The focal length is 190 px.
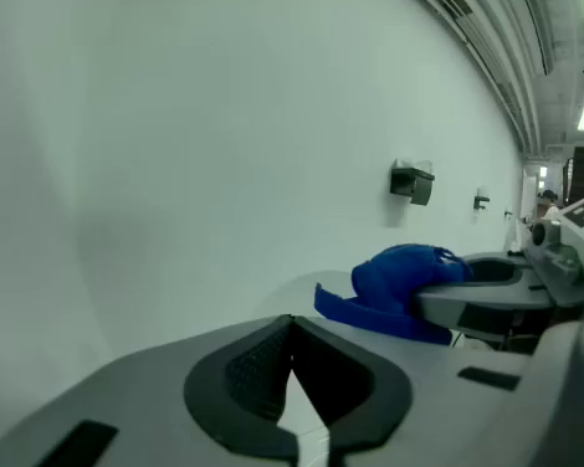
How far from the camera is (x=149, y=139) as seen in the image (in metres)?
0.38

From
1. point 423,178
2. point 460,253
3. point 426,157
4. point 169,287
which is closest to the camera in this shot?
point 169,287

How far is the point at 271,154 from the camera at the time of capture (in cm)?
50.9

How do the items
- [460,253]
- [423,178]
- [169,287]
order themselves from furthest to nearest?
[460,253] → [423,178] → [169,287]

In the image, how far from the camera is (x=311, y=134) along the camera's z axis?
1.771ft

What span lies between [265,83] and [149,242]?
0.56 m

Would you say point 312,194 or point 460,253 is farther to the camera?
point 460,253

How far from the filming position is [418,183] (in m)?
0.65

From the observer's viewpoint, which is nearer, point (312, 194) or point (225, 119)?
point (225, 119)

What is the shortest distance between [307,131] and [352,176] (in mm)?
229

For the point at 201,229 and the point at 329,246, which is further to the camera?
the point at 329,246

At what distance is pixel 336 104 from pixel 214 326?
2.792 ft

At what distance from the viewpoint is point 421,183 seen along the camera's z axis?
65.9 cm

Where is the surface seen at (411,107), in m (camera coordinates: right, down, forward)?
(0.569, -0.588, 0.685)

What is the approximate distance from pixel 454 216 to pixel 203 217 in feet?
4.84

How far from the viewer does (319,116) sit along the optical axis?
0.54 m

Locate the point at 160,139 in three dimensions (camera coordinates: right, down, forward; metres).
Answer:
(-0.336, -0.238, 0.387)

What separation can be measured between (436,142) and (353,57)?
65.3 centimetres

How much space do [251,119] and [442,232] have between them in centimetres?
126.0

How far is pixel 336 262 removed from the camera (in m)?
0.70

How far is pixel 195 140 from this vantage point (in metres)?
0.42

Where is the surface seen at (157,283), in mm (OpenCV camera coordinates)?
(-390, 150, 467)

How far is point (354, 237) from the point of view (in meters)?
0.71
